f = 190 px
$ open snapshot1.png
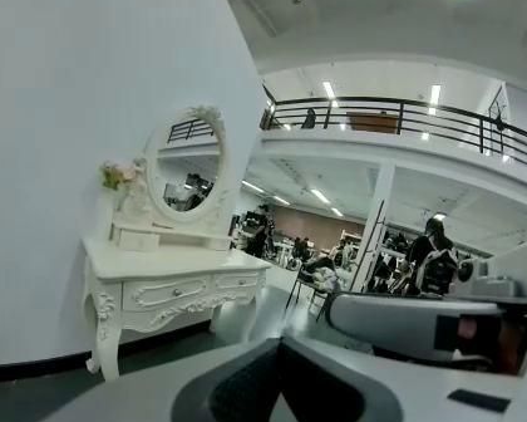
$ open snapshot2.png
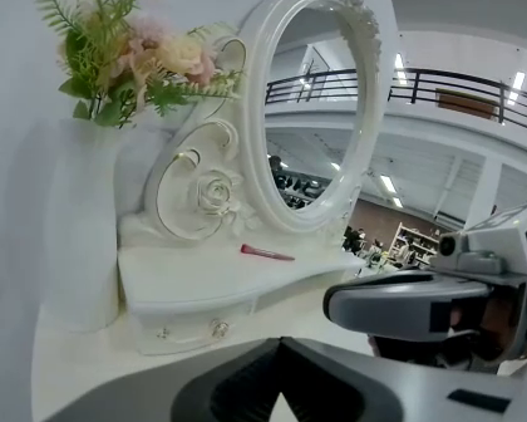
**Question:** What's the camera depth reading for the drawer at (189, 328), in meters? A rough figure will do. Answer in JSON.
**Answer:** {"result_m": 0.2}

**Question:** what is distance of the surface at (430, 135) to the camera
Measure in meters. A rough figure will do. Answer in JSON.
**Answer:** {"result_m": 1.9}

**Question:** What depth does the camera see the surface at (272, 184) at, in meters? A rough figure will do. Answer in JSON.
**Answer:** {"result_m": 0.4}

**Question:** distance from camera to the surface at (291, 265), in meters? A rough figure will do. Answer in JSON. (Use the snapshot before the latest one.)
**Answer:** {"result_m": 4.9}

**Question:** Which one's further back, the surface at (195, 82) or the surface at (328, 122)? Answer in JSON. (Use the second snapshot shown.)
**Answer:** {"result": "surface at (328, 122)"}

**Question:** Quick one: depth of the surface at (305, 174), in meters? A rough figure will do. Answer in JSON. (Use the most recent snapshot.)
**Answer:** {"result_m": 3.9}

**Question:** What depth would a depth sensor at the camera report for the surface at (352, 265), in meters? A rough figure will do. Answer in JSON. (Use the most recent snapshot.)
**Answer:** {"result_m": 0.6}

